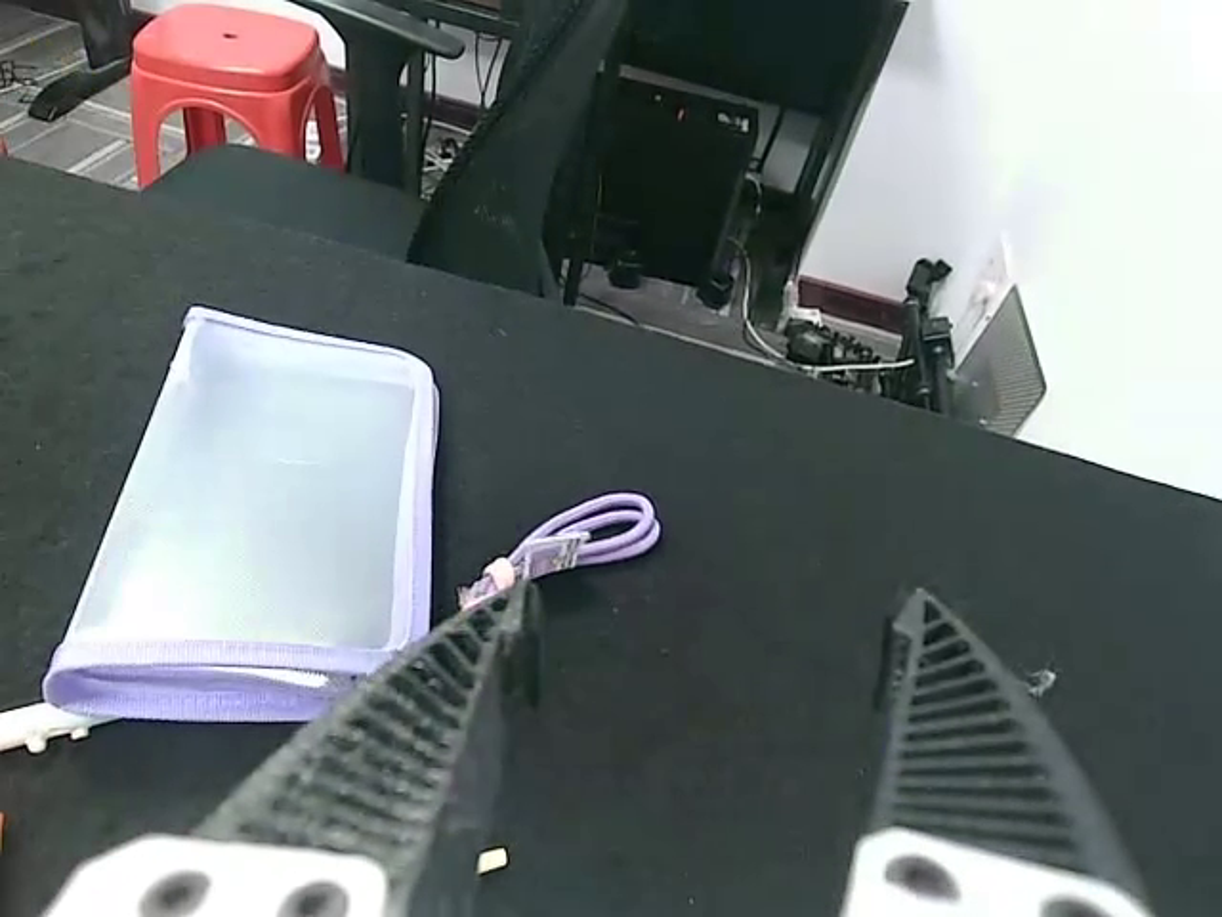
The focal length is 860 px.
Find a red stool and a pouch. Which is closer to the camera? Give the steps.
Red stool: pixel (239, 65), depth ≈ 164.3 cm
Pouch: pixel (266, 518), depth ≈ 37.8 cm
Compare the depths: 37.8 < 164.3
Closer to the camera: pouch
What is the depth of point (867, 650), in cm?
37.8
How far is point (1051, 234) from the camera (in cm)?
139.5
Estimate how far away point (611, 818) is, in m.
0.315
